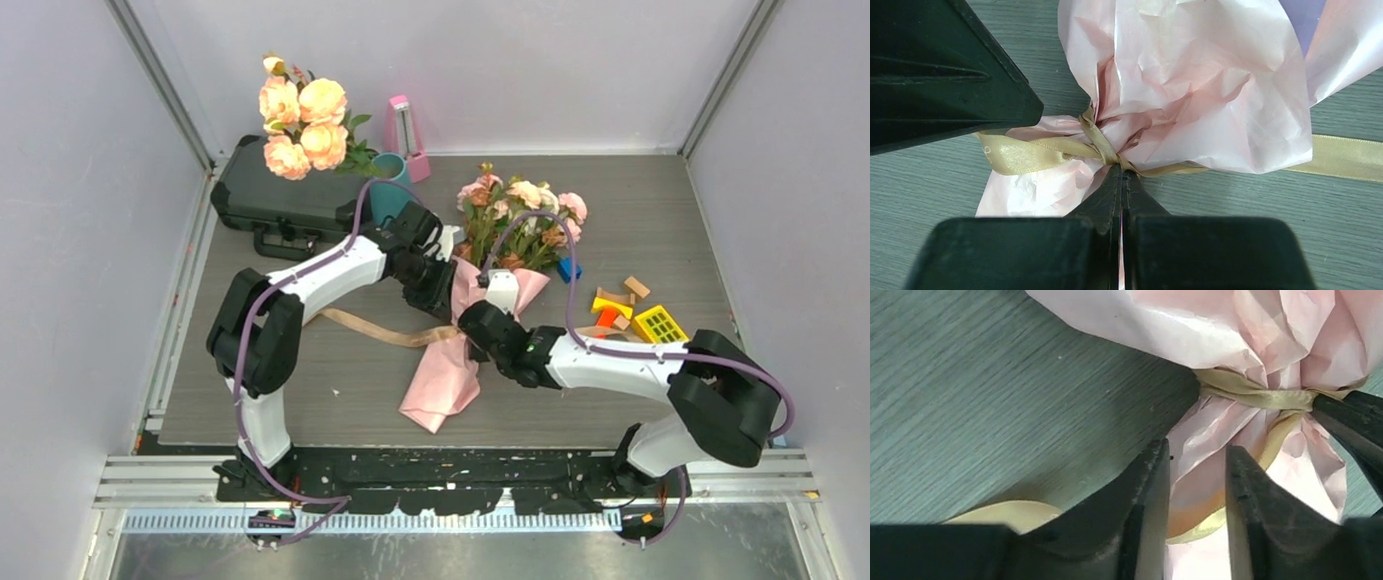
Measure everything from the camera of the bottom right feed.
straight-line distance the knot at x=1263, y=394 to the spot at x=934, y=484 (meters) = 0.133
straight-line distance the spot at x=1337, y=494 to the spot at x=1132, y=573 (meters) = 0.161
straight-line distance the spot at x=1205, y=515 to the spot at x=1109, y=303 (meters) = 0.081
